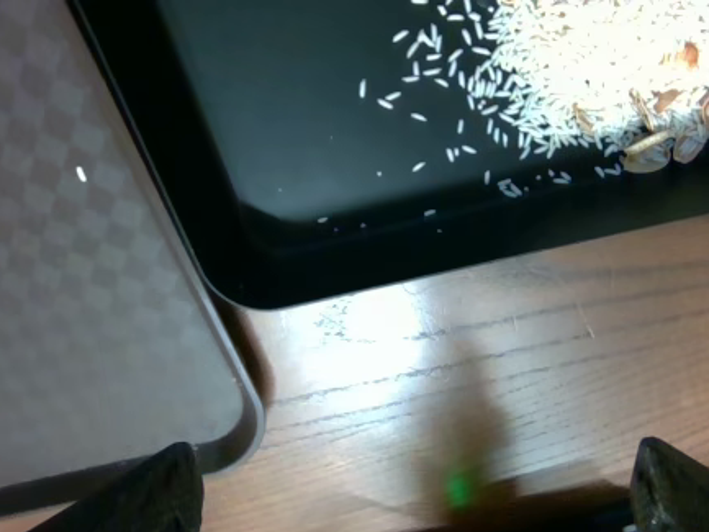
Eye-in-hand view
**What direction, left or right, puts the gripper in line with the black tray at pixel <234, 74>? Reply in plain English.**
The side of the gripper that the black tray at pixel <234, 74> is on is the left.

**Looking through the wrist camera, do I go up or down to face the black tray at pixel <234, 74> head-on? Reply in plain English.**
In the wrist camera frame, the gripper points at the black tray at pixel <234, 74> by going up.

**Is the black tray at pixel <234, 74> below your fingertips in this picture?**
No.

